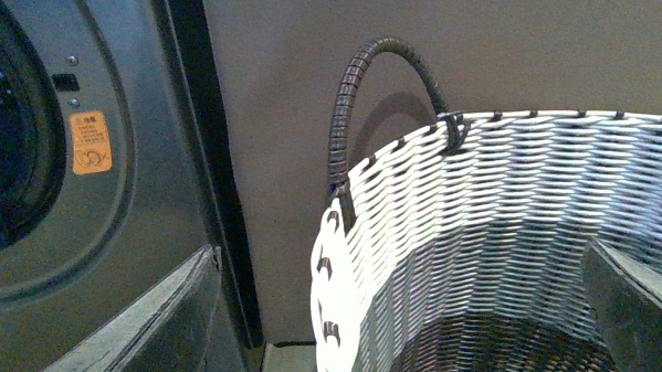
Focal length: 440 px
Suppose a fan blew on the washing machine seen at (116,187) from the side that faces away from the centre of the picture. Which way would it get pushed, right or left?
Right.
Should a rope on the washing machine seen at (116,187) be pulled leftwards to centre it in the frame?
No.
